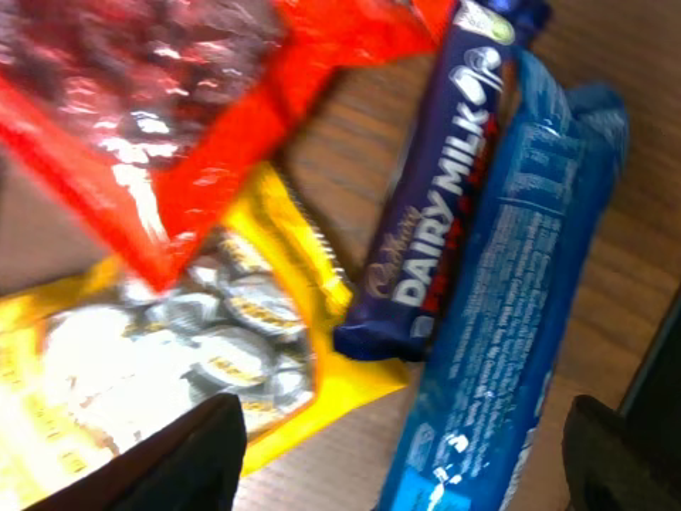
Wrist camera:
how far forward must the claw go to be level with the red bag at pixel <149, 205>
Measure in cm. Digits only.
6.2
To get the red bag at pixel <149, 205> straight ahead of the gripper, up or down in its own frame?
up
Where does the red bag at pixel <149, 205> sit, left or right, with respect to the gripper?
left
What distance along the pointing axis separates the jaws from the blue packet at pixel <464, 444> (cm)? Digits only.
3.2
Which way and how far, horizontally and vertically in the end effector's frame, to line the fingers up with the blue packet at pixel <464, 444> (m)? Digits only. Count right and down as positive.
[+0.021, +0.044]
